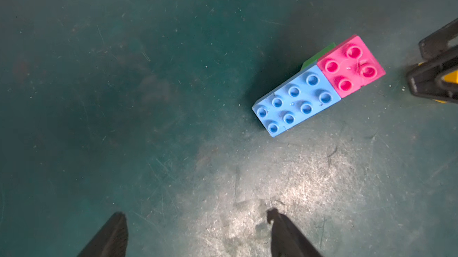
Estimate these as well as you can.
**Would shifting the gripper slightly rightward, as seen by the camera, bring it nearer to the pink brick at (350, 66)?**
yes

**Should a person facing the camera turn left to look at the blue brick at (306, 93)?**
yes

